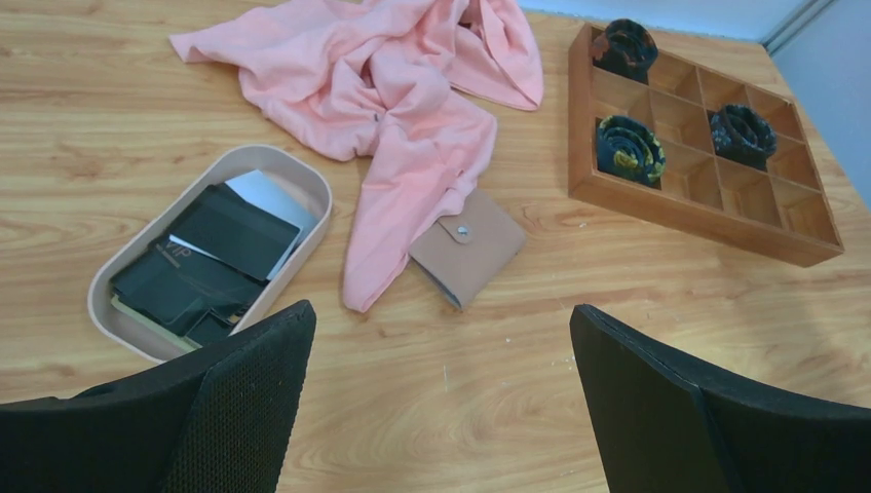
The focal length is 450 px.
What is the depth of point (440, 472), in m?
0.347
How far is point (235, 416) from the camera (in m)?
0.093
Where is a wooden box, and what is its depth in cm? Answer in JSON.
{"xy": [760, 211], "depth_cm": 55.6}
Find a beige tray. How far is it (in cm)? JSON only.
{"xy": [300, 180], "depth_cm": 39.6}
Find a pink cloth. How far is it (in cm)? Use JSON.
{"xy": [352, 67], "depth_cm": 45.2}
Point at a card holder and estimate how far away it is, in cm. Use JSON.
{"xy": [463, 251], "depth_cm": 41.1}
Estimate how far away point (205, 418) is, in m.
0.082
